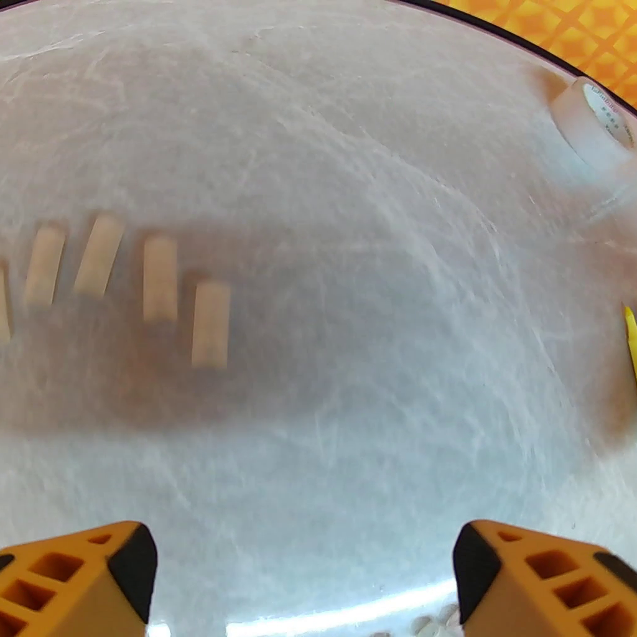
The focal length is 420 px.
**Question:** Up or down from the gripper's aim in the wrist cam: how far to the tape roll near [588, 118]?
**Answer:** up by 13.5cm

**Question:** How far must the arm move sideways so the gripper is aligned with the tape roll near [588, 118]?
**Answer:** right by 26.6cm

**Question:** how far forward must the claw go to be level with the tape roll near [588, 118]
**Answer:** approximately 23.1cm

